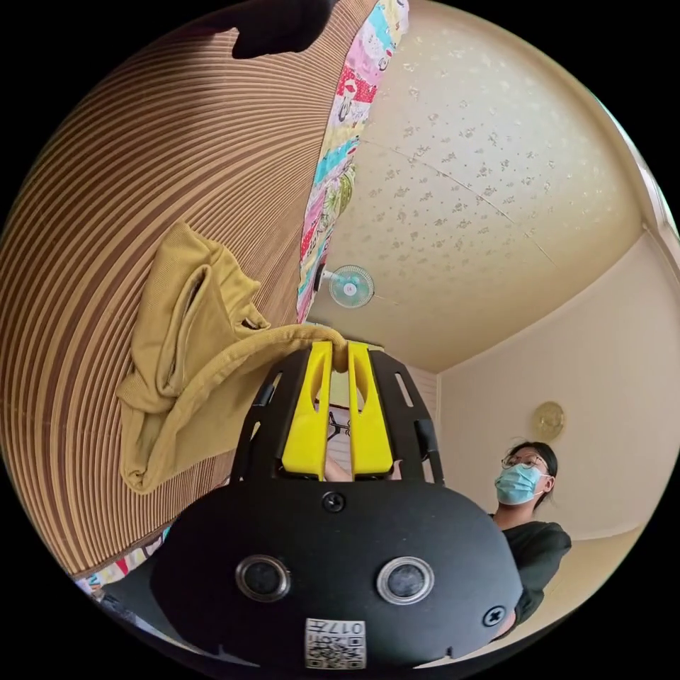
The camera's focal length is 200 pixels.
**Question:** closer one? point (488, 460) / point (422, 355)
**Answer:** Point (488, 460)

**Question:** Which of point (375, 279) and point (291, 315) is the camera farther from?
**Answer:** Point (375, 279)

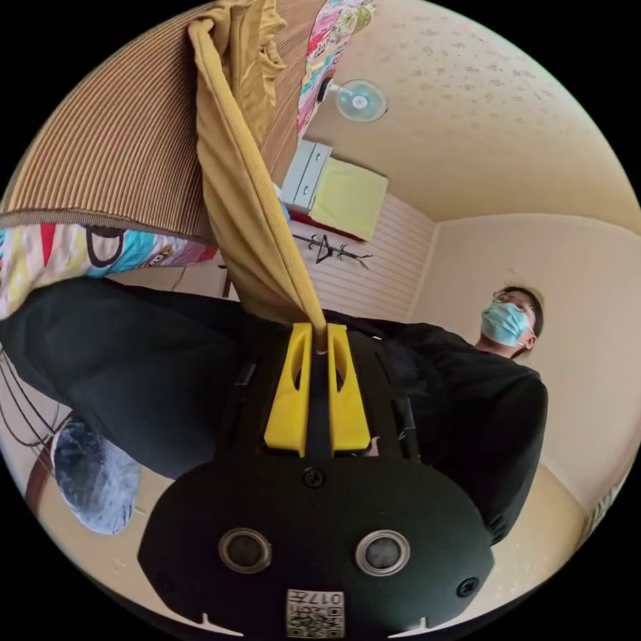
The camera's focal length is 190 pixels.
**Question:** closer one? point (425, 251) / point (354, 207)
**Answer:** Point (354, 207)

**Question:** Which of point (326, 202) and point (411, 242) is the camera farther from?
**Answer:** Point (411, 242)

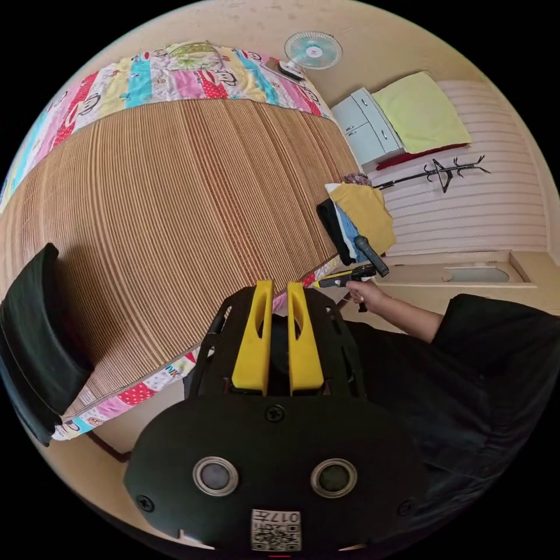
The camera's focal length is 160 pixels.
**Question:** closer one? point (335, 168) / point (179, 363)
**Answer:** Point (179, 363)

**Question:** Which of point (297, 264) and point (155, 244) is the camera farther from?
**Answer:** Point (297, 264)

